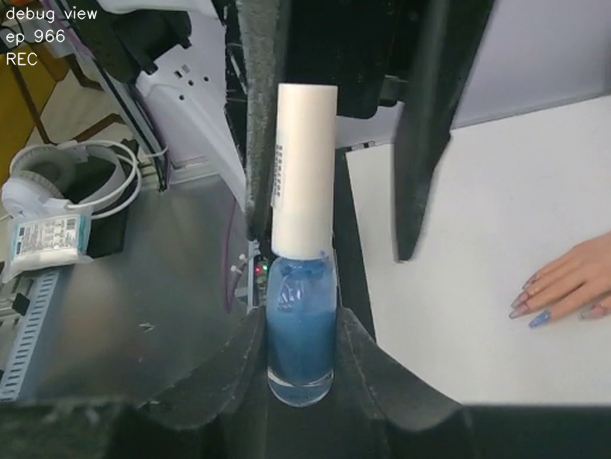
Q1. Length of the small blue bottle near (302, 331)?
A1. 3 in

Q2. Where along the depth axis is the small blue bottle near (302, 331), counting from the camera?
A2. 5 in

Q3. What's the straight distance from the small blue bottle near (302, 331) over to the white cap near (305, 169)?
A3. 2 in

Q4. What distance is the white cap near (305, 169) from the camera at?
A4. 5 in

